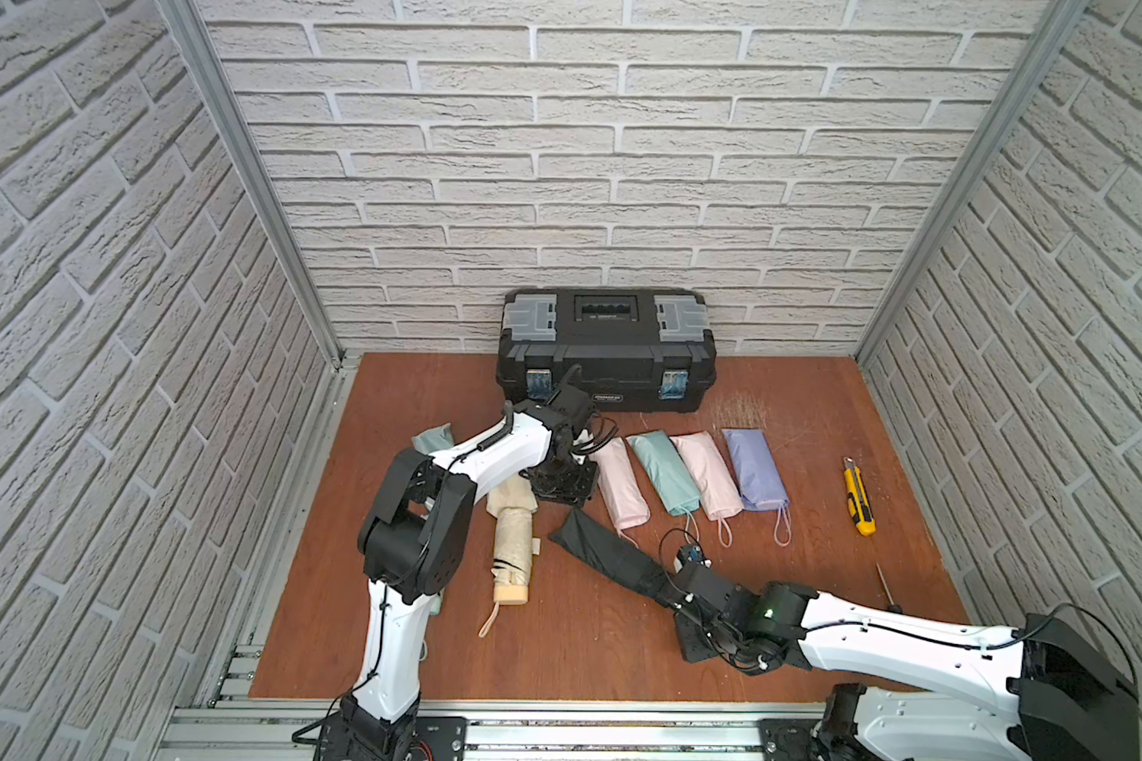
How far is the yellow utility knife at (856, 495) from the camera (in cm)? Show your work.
Actual size ≈ 15.8 cm
Endpoints: (845, 455), (868, 535)
Size in pixels = √((868 − 845)² + (535 − 455)²) = 83 px
Focal length ≈ 550 px
Depth = focal length × actual size / size in pixels = 550 × 15.8 / 83 = 104.7 cm
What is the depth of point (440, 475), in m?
0.572
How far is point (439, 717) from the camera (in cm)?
89.4
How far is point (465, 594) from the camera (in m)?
0.887
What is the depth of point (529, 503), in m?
0.982
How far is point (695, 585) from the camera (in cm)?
64.2
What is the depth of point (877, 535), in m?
0.959
